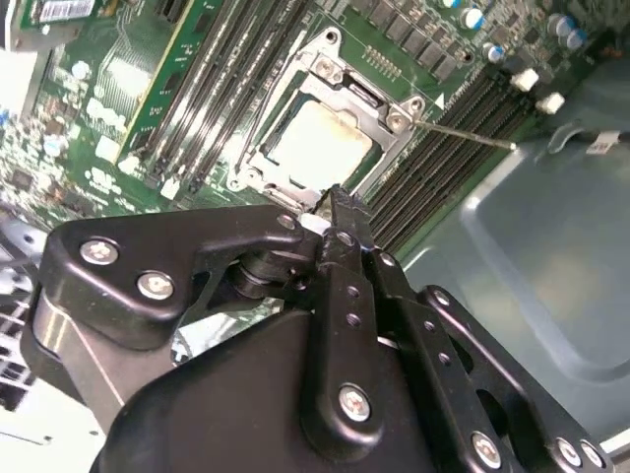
camera-to-thin lever at pixel (462,134) distance	21.3 centimetres
depth reading for the spot at (307,404)	6.2 centimetres
Euclidean the spot at (492,240)–the thin lever at pixel (462,134)	6.0 centimetres
shallower of the spot at (143,236) and the spot at (492,240)	the spot at (143,236)
lens-to-spot at (326,150) distance	20.9 centimetres
camera-nearest of the spot at (622,189) and the spot at (563,420)	the spot at (563,420)
